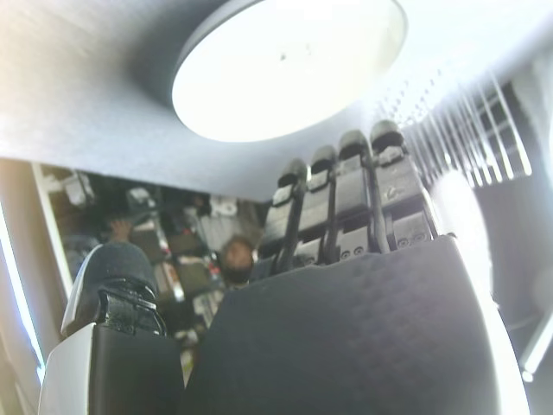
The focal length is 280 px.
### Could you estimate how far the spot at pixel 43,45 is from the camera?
15.2 centimetres

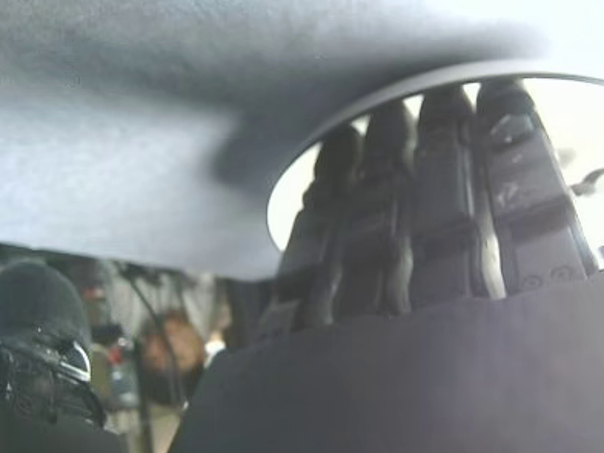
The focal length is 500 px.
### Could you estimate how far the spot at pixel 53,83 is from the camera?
14.6 centimetres

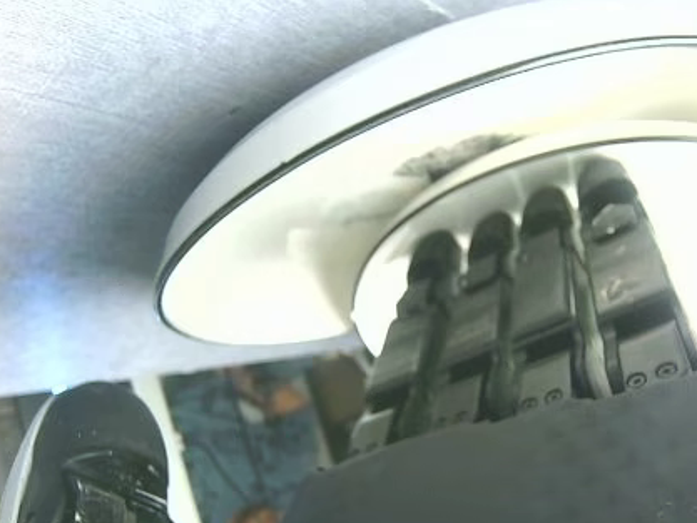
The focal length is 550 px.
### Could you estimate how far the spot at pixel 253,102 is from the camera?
13.6 centimetres

